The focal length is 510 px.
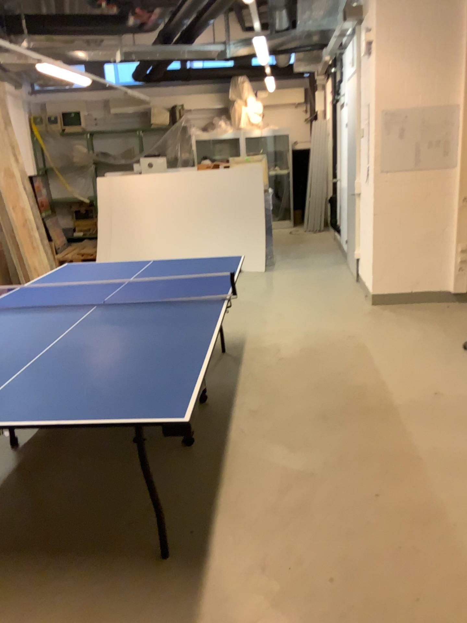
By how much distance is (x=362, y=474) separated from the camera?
2.49m

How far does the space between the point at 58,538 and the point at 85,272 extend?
1.76 m

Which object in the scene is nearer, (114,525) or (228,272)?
(114,525)

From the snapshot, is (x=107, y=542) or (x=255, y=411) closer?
(x=107, y=542)

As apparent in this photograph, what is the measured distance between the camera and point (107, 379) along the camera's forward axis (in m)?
1.91

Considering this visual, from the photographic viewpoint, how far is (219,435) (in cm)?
292

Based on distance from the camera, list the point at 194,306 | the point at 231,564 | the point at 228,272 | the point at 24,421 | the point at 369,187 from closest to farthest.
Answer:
the point at 24,421 < the point at 231,564 < the point at 194,306 < the point at 228,272 < the point at 369,187

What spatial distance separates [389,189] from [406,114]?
67 centimetres

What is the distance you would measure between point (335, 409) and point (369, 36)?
3480 mm

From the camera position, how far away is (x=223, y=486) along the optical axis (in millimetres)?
2469

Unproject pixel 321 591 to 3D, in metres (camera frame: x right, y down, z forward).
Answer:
(0.32, 1.03, 1.85)

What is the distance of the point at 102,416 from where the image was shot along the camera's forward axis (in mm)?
1684

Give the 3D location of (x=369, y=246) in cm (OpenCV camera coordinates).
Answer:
(132, -57, 494)

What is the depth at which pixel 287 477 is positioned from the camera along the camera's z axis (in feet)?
8.23

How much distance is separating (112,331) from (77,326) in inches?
8.7

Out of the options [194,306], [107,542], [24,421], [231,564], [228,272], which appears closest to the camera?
[24,421]

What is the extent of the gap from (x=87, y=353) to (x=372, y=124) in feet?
12.2

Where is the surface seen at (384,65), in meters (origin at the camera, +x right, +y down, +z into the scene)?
(1.35, -2.12, 4.57)

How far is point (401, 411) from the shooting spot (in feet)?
9.98

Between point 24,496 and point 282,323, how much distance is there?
2.74 metres

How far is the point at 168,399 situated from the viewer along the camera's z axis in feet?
5.64

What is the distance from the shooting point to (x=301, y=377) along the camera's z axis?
3.60 m

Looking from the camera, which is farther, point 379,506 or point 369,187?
point 369,187
